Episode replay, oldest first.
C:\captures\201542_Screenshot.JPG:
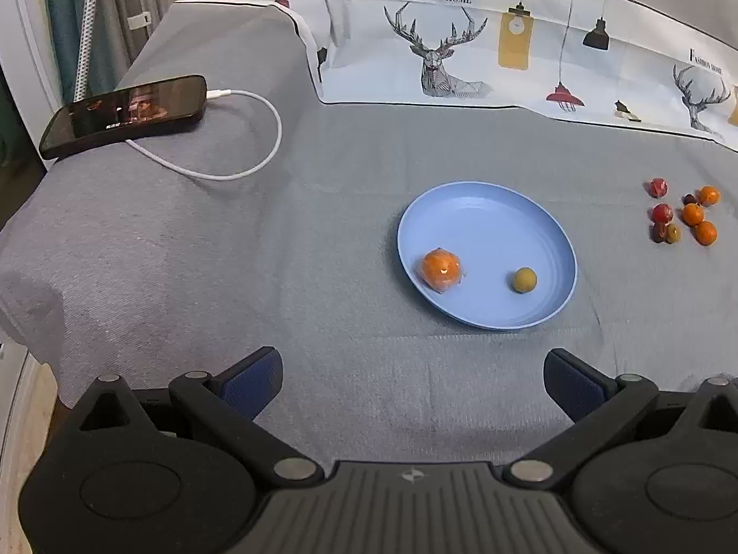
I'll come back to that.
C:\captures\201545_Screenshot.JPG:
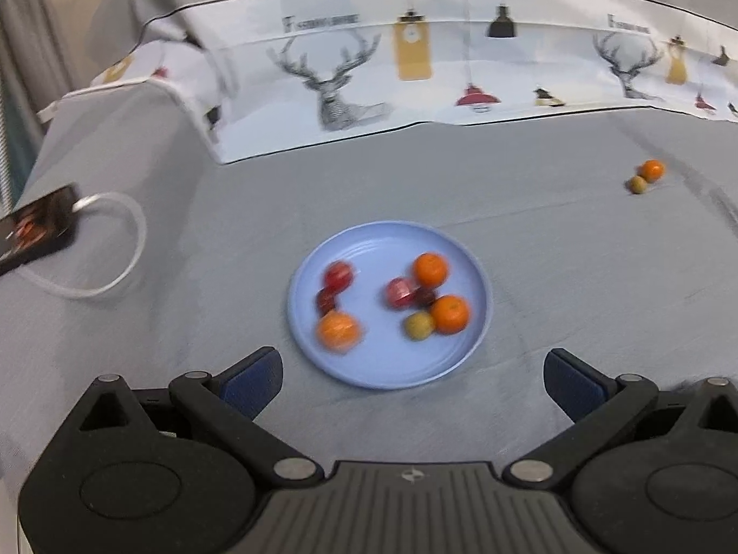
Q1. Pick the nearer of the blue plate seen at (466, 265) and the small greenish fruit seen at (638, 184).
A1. the blue plate

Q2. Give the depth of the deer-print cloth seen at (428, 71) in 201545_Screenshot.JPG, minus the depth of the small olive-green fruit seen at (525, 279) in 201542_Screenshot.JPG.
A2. 0.263 m

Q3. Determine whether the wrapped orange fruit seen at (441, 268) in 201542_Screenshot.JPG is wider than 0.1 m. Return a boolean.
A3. false

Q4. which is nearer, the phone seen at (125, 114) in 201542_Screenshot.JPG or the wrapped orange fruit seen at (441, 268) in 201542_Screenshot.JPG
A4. the phone

